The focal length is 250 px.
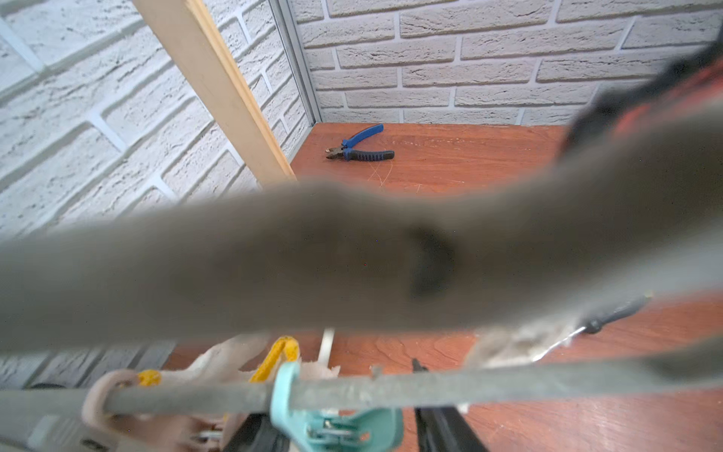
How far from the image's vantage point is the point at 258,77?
0.52 m

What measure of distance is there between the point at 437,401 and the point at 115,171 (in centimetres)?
43.3

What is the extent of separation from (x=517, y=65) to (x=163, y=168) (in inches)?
25.29

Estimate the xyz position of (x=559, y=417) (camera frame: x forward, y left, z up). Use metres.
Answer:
(0.262, -0.210, -0.179)

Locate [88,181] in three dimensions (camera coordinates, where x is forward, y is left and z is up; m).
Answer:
(0.300, 0.317, 0.058)

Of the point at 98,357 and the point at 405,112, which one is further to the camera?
the point at 405,112

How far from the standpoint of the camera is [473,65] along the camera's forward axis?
0.51 meters

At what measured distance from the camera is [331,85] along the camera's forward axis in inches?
25.21

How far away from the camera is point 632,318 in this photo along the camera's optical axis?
0.979 ft

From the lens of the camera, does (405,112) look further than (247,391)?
Yes

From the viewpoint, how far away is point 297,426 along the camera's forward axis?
71 mm

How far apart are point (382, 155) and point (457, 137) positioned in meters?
0.16

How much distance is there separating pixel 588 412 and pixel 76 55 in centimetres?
65.3

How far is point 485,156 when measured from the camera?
0.49m

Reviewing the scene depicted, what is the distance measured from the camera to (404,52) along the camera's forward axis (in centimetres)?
53.7

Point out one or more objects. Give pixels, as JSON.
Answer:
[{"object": "teal clip", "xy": [336, 426]}]

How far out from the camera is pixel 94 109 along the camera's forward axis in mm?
298
